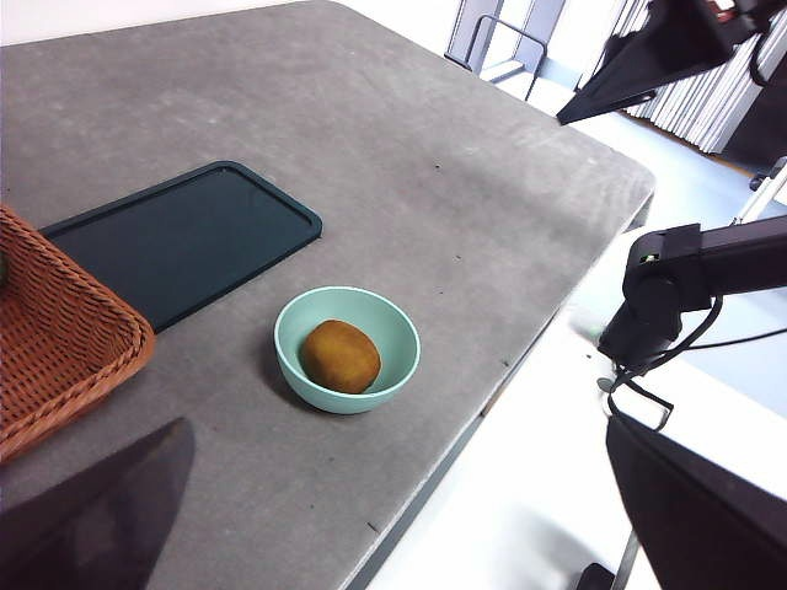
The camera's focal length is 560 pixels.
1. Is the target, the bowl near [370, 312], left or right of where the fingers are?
It's left for the bowl near [370, 312].
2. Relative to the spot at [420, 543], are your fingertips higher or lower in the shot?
In the shot, the fingertips appear higher than the spot at [420, 543].
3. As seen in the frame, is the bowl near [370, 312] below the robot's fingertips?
No.
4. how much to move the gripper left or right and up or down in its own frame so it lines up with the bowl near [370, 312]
Shift 3 centimetres left and 12 centimetres down.
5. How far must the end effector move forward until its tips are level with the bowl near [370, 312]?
36 centimetres more.
